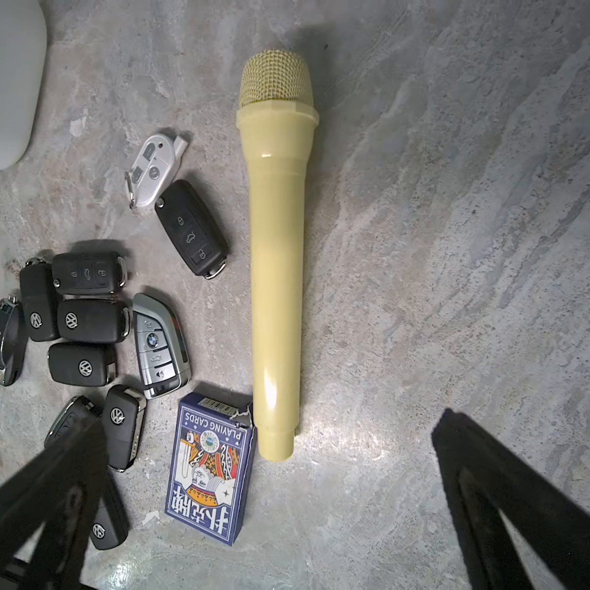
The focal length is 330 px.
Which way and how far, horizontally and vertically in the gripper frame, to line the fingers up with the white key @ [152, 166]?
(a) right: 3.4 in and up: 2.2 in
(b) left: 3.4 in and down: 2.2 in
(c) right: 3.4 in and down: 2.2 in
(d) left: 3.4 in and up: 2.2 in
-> d
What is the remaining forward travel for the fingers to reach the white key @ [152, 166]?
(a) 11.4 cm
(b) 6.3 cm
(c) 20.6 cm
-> c
